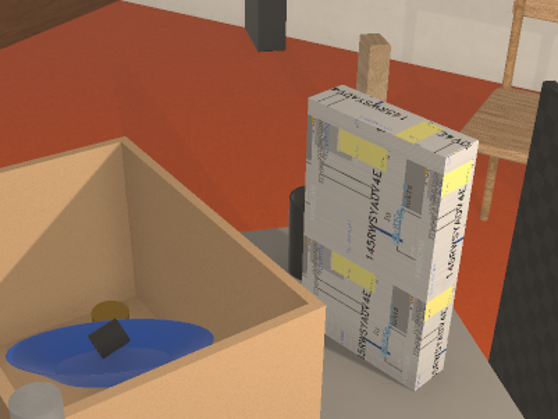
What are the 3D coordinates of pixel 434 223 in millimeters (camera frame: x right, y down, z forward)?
(154, 14, 827)

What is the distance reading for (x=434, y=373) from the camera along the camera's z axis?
3.155 ft

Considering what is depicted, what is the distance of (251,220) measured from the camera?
8.939ft

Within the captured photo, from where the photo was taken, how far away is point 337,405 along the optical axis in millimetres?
923

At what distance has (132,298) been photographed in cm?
108.1

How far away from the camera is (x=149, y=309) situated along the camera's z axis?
41.70 inches

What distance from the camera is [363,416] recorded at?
908mm

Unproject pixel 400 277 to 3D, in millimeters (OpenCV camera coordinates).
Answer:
(129, 72, 892)

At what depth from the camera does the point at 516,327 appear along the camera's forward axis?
4.507ft

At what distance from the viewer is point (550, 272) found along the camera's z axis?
124.8 centimetres

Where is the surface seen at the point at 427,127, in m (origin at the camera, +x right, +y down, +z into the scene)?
(0.149, -0.082, 0.841)

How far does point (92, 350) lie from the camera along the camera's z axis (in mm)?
848

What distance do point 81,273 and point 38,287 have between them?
2.05 inches
